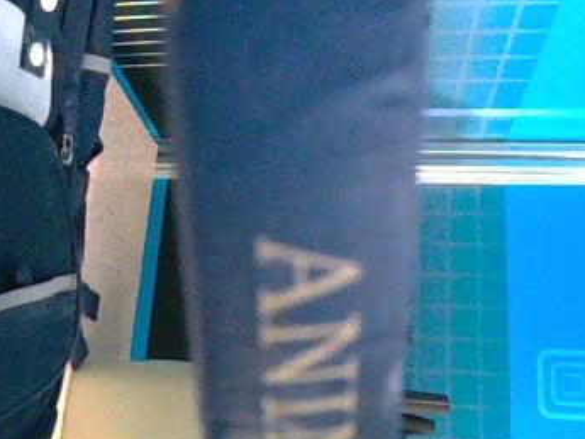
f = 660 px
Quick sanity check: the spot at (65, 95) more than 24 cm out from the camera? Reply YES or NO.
YES
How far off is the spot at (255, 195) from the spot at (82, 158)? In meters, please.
Best guess: 0.465 m.
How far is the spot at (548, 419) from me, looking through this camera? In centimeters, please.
Maybe 68.1 cm.
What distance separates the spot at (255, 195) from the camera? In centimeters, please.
The depth is 4.3 cm.
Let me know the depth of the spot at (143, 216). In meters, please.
Approximately 0.724 m.
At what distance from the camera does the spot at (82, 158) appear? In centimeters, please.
It's roughly 48.1 cm from the lens.
